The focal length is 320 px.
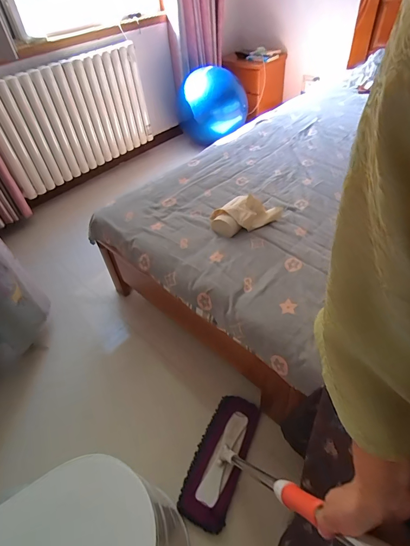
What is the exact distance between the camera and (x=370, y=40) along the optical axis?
2069 millimetres

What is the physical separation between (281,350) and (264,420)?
45.1 centimetres

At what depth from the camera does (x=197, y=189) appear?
1.32m

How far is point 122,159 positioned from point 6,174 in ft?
2.85

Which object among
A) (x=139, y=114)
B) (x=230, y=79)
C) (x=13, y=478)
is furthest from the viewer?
(x=139, y=114)

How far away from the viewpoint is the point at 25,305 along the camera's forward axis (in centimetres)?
126.6

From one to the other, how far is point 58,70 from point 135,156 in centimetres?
82.5

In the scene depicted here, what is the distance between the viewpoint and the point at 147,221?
1191 millimetres

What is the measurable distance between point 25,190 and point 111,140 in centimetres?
73.8

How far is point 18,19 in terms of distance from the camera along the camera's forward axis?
64.79 inches

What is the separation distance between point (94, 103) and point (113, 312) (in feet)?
5.01

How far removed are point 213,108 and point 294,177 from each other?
1295 mm

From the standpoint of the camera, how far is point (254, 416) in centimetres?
111.0

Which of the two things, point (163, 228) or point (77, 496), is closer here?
point (77, 496)

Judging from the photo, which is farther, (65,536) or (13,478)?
(13,478)

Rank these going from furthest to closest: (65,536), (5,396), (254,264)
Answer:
(5,396) > (254,264) > (65,536)

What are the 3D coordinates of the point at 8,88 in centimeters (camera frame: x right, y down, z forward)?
(-108.5, -101.9, 175.4)

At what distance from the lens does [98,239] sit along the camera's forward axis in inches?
52.97

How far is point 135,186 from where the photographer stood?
270.8 centimetres

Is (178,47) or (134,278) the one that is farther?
(178,47)

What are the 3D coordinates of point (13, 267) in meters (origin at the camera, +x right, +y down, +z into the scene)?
(-0.740, -0.020, 1.227)

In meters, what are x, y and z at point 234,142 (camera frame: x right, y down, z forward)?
(0.145, -0.652, 1.588)

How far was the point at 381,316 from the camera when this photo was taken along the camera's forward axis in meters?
0.25
